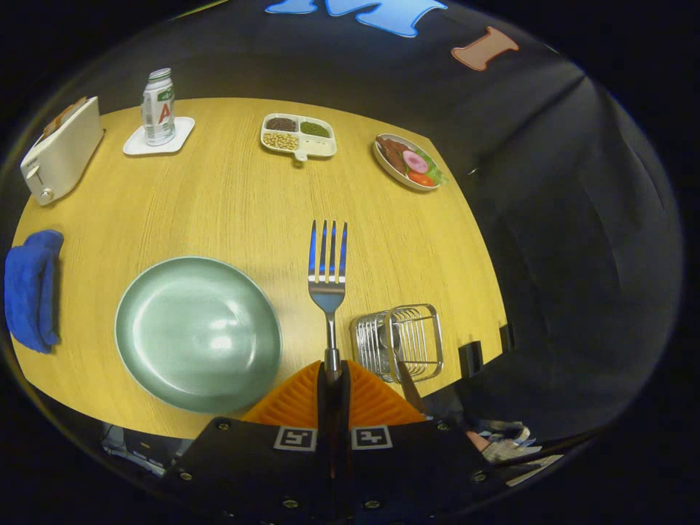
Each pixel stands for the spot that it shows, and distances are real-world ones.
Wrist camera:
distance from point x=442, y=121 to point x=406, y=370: 86.9 cm.
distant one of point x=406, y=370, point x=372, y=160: Point x=372, y=160.
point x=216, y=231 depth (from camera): 28.5 cm.
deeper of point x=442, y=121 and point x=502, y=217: Point x=502, y=217.
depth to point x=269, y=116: 41.0 cm.
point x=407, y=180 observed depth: 50.1 cm.
